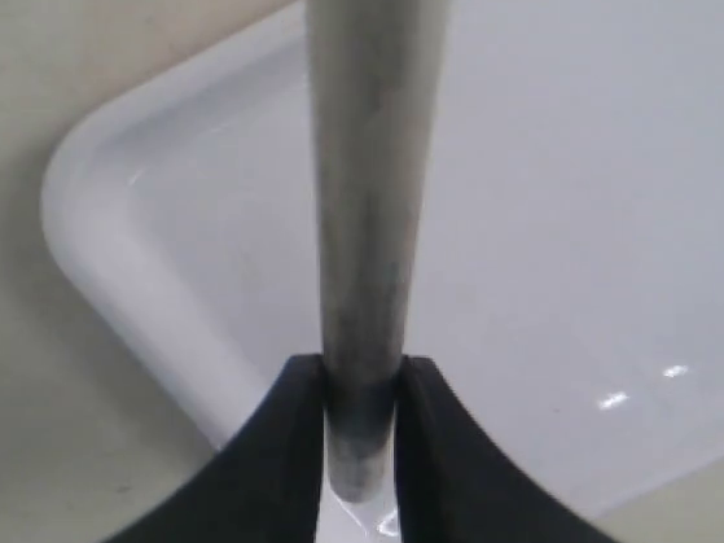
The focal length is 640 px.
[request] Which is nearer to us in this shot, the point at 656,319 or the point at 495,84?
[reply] In the depth comparison of the point at 656,319 and the point at 495,84, the closer one is the point at 495,84.
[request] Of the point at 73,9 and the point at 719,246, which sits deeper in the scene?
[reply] Comparing how far the point at 73,9 and the point at 719,246 are from the camera, the farther is the point at 719,246.
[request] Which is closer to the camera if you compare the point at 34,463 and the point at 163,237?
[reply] Between the point at 34,463 and the point at 163,237, the one that comes first in depth is the point at 163,237.
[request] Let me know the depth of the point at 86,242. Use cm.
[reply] From the lens, the point at 86,242 is about 15.3 centimetres away.
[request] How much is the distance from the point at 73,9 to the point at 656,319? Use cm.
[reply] The Euclidean distance from the point at 73,9 to the point at 656,319 measures 18.2 centimetres.
